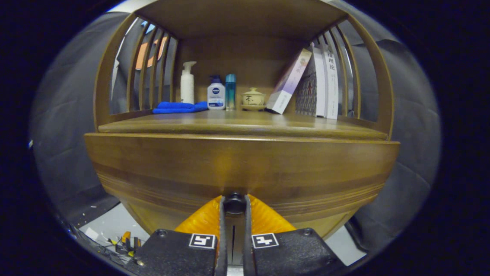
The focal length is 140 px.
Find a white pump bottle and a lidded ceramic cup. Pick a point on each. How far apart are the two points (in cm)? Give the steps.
White pump bottle: pixel (188, 83), depth ≈ 39.5 cm
Lidded ceramic cup: pixel (252, 99), depth ≈ 39.7 cm
Difference across the image ≈ 21.6 cm
Depth difference = 39.7 - 39.5 = 0.2 cm
Total distance = √(difference across the image² + depth difference²) = √(21.6² + 0.2²) = 21.6 cm
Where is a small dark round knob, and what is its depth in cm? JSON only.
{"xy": [235, 203], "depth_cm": 12.9}
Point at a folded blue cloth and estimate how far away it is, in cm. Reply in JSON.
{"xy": [179, 108], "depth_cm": 35.3}
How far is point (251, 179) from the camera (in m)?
0.147
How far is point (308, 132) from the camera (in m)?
0.140
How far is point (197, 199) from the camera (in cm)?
16.0
